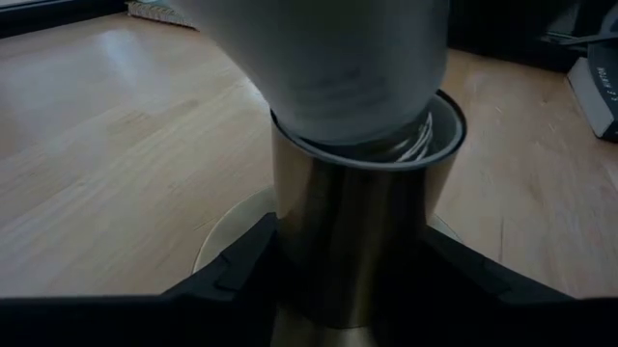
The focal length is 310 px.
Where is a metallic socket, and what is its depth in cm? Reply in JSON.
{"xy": [357, 203], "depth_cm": 6.2}
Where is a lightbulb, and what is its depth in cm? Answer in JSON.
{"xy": [340, 58], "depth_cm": 4.9}
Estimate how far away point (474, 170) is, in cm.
17.9
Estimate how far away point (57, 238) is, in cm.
12.3
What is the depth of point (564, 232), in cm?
15.0
